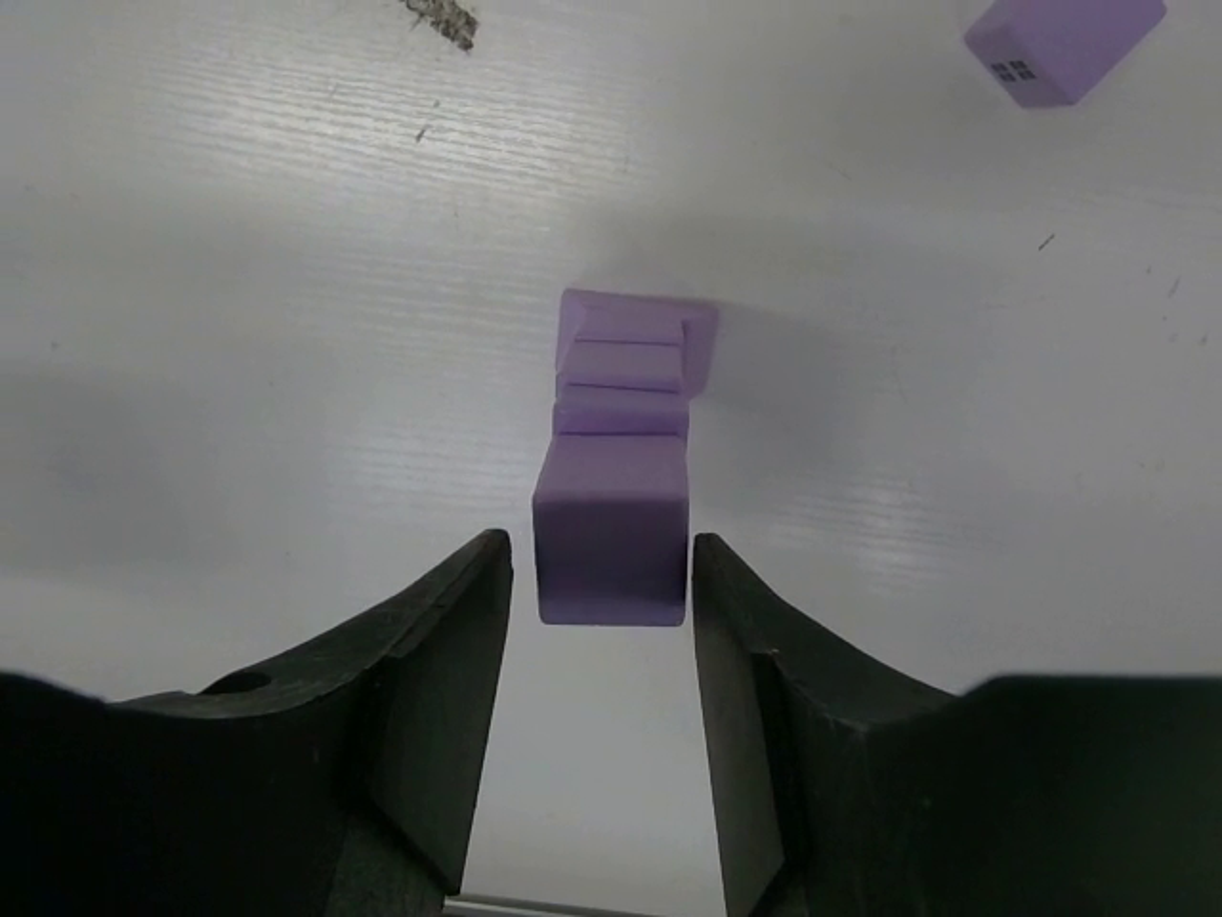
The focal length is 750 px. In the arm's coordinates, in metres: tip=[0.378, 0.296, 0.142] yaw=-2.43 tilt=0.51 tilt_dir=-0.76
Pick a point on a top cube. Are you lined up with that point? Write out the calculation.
Top cube: pixel (608, 551)
Going straight down, the gripper lands at: (598, 549)
Error right in the picture ≈ 0.003 m
Error up in the picture ≈ 0.005 m
Picture right, in the arm's axes = (cos(yaw), sin(yaw)) = (cos(-2.43), sin(-2.43)) = (-0.757, -0.653)
Picture up, in the arm's axes = (-sin(yaw), cos(yaw)) = (0.653, -0.757)
Move = error right * picture right + error up * picture up = 0.003 * (-0.757, -0.653) + 0.005 * (0.653, -0.757) = (0.001, -0.006) m
New position = tip + move = (0.378, 0.296) + (0.001, -0.006) = (0.379, 0.290) m
Length of the move = sqrt(0.001^2 + (-0.006)^2) = 0.006 m
Lined up (within 0.02 m)? 0.006 < 0.02, so yes
